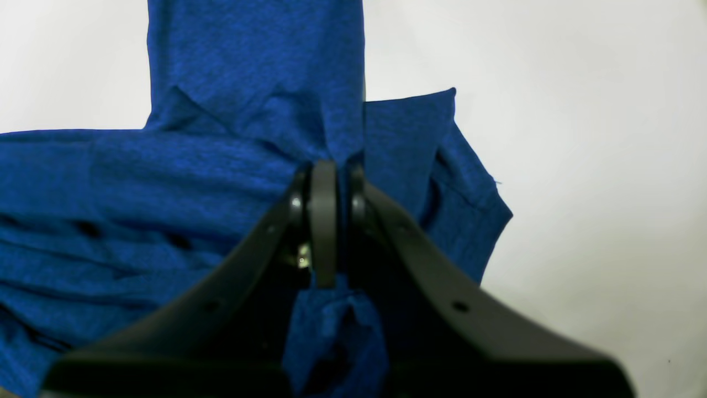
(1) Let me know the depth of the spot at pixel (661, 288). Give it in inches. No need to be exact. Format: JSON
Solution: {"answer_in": 7}
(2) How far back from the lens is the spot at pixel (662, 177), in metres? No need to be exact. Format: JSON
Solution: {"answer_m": 0.18}
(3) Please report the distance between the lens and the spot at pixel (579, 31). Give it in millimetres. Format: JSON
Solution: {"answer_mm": 192}
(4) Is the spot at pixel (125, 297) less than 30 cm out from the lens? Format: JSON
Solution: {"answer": true}
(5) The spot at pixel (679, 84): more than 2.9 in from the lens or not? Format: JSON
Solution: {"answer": true}
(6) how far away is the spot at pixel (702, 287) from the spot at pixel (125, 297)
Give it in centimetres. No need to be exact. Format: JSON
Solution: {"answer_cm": 34}
